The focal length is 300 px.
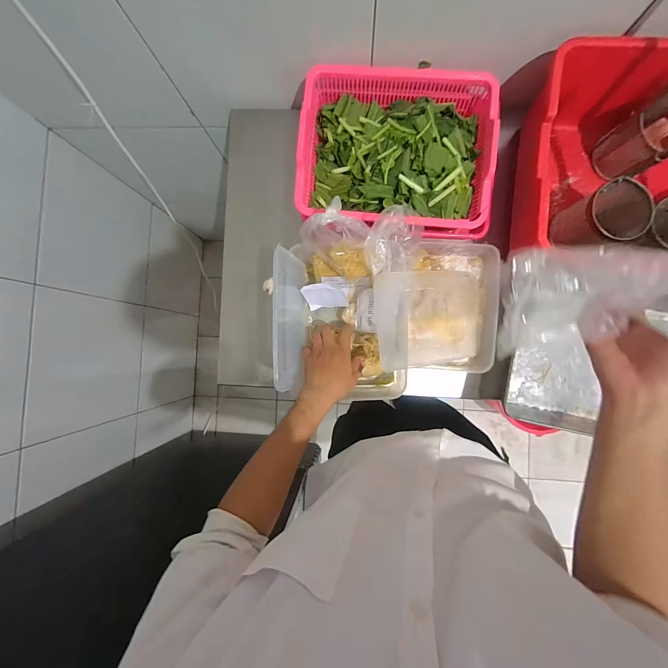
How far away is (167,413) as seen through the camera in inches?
50.71

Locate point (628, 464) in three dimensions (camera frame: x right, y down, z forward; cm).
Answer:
(33.2, 14.7, 34.3)

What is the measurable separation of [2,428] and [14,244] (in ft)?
1.86

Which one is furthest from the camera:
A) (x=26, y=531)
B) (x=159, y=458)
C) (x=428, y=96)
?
(x=159, y=458)

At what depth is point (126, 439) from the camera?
1.05m

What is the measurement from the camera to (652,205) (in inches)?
19.63

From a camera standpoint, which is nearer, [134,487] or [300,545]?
[300,545]

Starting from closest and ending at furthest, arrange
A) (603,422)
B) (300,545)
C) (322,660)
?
1. (322,660)
2. (300,545)
3. (603,422)

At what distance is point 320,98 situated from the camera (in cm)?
58.4

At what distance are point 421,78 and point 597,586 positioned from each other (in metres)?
0.80

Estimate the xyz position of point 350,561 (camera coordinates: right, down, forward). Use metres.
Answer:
(0.015, 0.203, 0.270)

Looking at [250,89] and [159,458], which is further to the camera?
[159,458]

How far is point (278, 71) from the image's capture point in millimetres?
628

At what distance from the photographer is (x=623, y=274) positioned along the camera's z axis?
37.7 cm

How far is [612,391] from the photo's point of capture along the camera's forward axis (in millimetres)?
367

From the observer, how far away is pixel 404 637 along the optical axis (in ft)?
0.68

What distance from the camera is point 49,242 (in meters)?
0.80

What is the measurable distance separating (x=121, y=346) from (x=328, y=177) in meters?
0.94

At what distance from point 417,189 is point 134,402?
117.3cm

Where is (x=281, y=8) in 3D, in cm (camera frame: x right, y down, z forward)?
(-9.7, -60.4, 56.4)

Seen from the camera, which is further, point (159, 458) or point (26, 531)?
point (159, 458)

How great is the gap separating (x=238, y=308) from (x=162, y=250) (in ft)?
2.42

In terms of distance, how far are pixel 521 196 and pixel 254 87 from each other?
1.927ft
